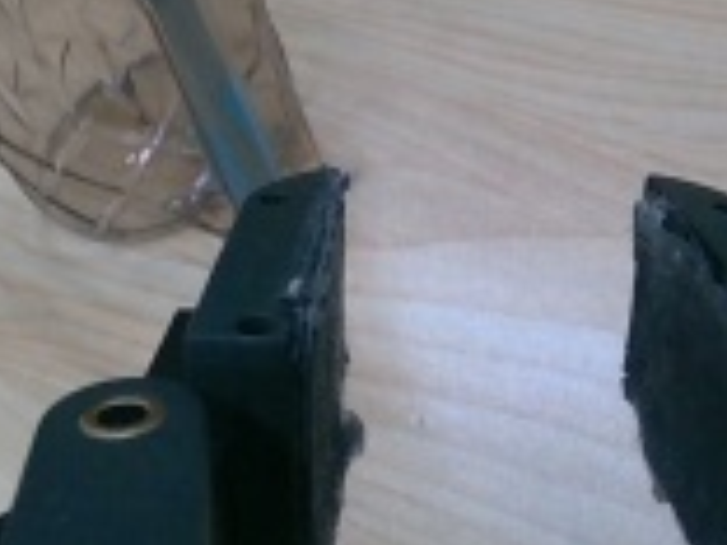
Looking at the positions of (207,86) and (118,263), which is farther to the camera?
(118,263)

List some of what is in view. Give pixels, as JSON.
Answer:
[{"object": "clear glass mug", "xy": [53, 16]}]

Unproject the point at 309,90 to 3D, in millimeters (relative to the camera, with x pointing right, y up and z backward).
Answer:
(-13, 46, -257)

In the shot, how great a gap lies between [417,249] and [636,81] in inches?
2.58

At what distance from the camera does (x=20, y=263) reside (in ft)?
0.806

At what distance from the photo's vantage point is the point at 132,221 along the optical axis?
235 millimetres

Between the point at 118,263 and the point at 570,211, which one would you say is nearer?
the point at 570,211

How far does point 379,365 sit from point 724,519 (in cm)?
12.3

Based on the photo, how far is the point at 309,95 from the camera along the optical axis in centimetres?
25.5

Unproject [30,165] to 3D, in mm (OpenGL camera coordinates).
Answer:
(-72, 23, -222)

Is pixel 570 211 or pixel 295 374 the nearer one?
pixel 295 374

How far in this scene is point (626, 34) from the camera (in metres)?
0.239

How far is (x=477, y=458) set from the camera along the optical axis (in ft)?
0.604

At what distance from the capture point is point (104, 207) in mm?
231

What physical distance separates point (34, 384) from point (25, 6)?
8.3 centimetres

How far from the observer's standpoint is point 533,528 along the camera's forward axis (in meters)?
0.174

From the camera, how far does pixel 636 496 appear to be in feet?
0.564

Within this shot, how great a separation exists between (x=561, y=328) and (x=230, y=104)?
2.98 inches
